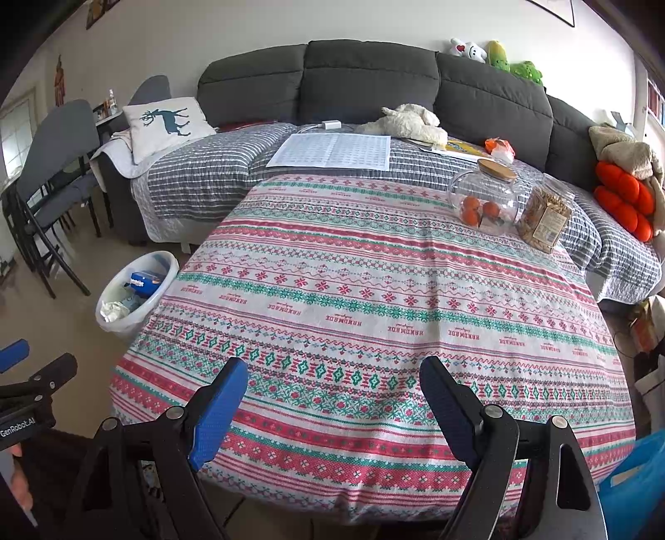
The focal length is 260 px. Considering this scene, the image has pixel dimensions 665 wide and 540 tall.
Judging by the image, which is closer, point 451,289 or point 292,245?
point 451,289

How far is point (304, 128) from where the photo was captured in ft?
2.630

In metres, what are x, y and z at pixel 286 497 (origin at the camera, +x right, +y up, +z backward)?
(-0.039, -0.166, -0.156)

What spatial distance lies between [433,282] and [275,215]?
0.973 ft

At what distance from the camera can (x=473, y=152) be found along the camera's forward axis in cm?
63.8

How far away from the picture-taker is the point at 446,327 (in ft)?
0.898

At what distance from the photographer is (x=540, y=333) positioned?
0.860 ft

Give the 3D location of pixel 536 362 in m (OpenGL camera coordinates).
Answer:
(0.246, -0.086, -0.233)

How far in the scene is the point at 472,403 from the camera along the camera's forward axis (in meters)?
0.073

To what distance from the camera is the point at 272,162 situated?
56.3cm

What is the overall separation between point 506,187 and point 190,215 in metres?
0.865

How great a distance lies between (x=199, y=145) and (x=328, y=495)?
38.11 inches

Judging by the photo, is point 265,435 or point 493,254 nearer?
point 265,435

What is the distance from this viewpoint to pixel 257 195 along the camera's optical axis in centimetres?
51.0

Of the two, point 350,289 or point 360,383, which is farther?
point 350,289

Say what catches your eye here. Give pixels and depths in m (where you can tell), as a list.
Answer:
- table (374,291): 0.321 m
- grey sofa (366,79): 0.755 m
- blue bag (640,486)
- snack jar (545,220): 0.364 m

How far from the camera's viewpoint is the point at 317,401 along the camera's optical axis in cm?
22.1

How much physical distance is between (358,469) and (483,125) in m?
1.156
